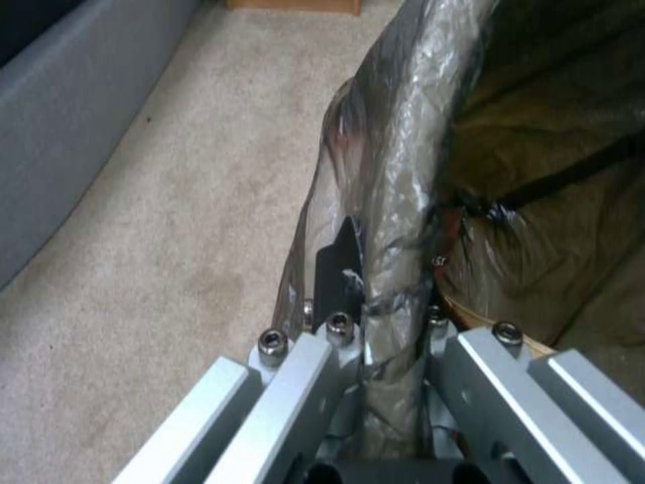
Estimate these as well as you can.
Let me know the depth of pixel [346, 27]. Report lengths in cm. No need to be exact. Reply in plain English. Pixel [346, 27] appears at a camera distance of 91 cm.
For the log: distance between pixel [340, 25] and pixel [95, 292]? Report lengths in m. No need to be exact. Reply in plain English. Straight-line distance, pixel [340, 25] to pixel [95, 292]: 0.78 m.
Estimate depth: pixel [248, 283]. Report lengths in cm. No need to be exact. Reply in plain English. From where the picture was taken, pixel [248, 283] is about 50 cm away.
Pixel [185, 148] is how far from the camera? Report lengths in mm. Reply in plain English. The depth of pixel [185, 148] is 674 mm.
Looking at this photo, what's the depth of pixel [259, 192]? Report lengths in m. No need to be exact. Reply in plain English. The depth of pixel [259, 192] is 0.60 m.
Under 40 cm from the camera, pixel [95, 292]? No
